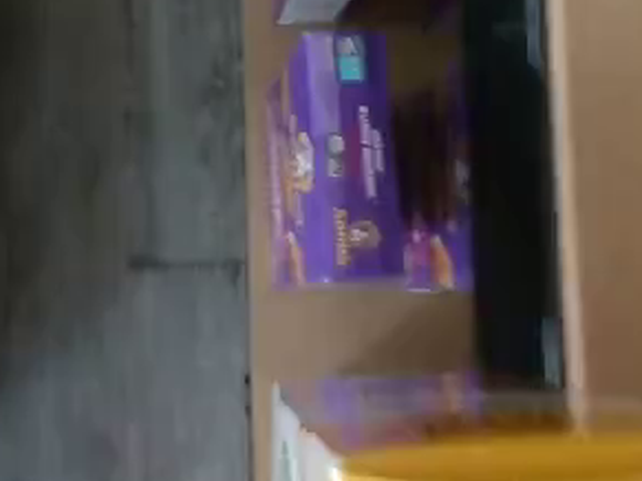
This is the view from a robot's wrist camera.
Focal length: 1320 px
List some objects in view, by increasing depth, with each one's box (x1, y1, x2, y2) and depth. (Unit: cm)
purple box: [267, 33, 404, 287]; 72.3 cm
purple box: [395, 75, 474, 291]; 82.7 cm

